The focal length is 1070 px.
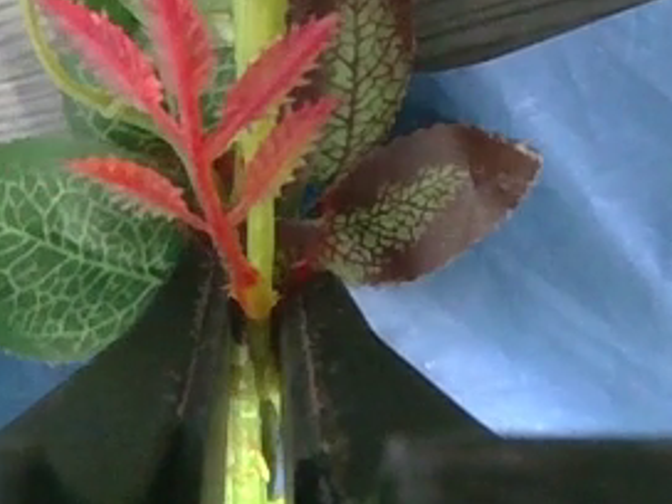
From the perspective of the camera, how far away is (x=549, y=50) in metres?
0.119

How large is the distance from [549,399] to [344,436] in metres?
0.071

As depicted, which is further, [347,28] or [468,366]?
[468,366]

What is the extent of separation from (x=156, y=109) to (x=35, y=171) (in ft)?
0.073

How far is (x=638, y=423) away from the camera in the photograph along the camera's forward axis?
0.145m

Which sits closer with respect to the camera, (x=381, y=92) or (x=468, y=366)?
(x=381, y=92)

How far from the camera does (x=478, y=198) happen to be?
12.5 cm

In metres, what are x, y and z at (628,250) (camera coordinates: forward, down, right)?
(0.128, 0.000, 0.034)

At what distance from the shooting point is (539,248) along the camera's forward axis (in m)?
0.132

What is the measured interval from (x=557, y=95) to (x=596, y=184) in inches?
0.46

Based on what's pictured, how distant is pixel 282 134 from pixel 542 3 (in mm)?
35

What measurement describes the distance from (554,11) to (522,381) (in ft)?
0.166

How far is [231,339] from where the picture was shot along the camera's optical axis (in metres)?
0.112

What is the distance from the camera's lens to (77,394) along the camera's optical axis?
0.090m

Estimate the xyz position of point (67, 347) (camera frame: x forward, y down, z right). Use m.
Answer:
(0.126, 0.011, -0.031)

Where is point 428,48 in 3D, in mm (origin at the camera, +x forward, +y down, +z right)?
(128, -25, 11)

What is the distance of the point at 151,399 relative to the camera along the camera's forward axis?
8.9 centimetres

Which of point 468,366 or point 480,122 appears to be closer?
point 480,122

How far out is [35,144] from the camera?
12.1 centimetres

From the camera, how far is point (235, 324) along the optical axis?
11.9cm
